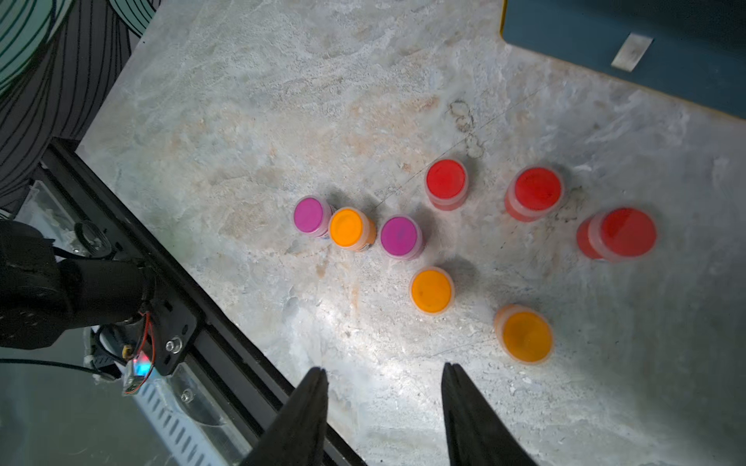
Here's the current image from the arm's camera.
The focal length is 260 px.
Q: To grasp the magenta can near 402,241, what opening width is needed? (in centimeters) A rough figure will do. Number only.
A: 3
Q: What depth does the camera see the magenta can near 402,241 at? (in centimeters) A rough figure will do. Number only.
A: 20
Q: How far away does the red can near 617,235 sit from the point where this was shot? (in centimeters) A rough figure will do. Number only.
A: 16
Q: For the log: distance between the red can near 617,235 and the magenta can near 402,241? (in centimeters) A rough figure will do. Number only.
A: 14
